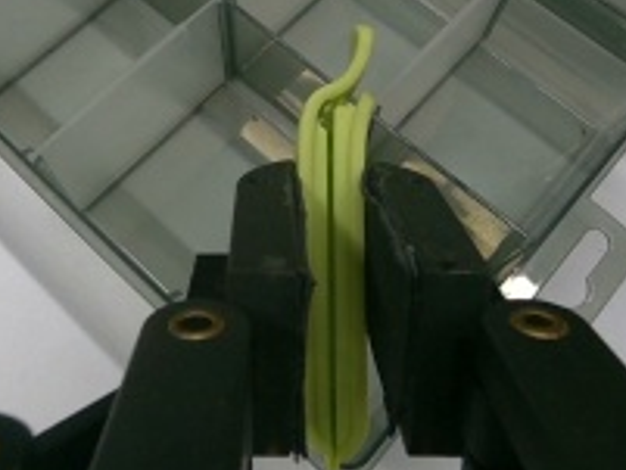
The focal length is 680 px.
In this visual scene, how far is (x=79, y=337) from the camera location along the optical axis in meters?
0.178

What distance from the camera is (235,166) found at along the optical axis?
0.640ft

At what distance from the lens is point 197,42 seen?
17.2 cm

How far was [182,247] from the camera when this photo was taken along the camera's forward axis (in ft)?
0.613

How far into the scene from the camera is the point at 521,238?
15.2 cm

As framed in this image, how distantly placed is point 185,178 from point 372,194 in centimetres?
11.6

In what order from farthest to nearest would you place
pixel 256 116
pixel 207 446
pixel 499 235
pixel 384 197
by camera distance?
pixel 256 116, pixel 499 235, pixel 384 197, pixel 207 446

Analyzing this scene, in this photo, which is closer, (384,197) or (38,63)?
(384,197)

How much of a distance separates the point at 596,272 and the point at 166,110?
11.6 centimetres

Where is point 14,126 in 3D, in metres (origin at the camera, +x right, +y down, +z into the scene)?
(-0.089, -0.032, 0.193)

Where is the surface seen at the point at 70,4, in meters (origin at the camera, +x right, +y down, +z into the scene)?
(-0.073, -0.069, 0.194)

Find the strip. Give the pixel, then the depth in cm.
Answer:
[331,138], 8.7 cm

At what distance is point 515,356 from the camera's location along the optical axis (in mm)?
64

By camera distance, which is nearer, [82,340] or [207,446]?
[207,446]

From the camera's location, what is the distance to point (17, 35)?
185mm

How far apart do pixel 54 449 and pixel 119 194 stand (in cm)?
13.5

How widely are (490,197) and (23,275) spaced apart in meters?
0.133

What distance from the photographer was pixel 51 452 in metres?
0.062
